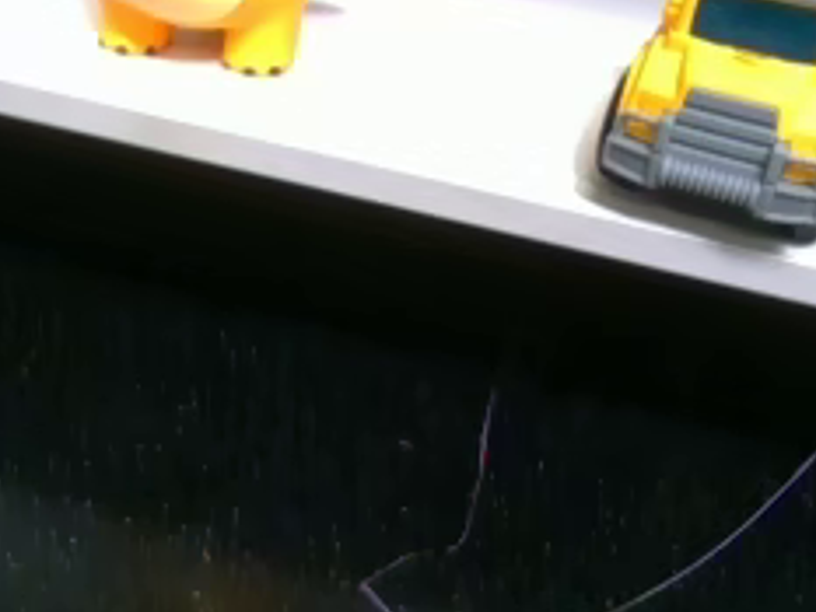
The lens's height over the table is 0.232 metres.
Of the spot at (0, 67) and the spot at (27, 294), the spot at (0, 67) is higher.
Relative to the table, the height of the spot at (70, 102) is 0.087 metres.
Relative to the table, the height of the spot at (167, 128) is 0.086 metres.
